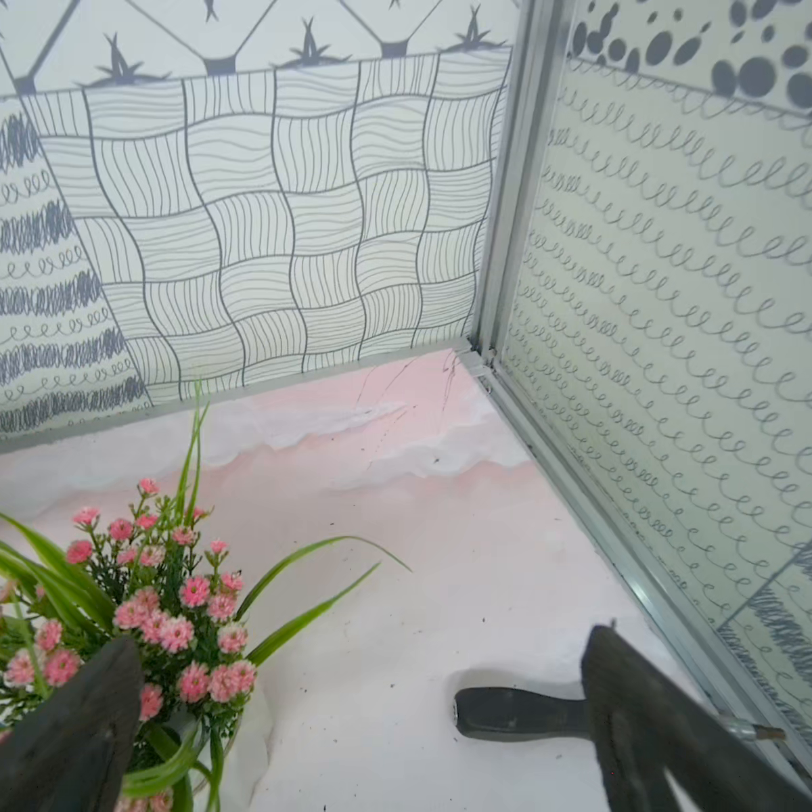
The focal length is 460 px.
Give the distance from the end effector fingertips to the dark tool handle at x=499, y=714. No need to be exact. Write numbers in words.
twenty-one centimetres
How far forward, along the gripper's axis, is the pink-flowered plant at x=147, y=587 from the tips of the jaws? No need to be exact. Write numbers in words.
seven centimetres
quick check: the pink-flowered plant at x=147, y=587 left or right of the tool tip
left
